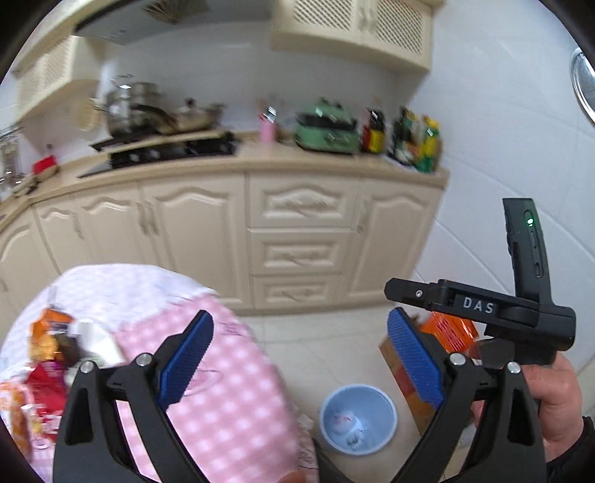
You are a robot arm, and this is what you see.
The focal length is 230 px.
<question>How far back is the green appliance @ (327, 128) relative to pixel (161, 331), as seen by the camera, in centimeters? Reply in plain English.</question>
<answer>51.7 cm, approximately.</answer>
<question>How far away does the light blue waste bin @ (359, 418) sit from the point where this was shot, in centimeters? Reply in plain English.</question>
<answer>It's 68.2 cm away.</answer>
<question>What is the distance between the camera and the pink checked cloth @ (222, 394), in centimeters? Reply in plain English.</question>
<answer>The depth is 19.8 cm.</answer>
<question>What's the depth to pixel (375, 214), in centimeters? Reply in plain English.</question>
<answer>It's roughly 87.2 cm from the lens.</answer>
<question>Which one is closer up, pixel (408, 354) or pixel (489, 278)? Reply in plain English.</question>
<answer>Pixel (408, 354).</answer>
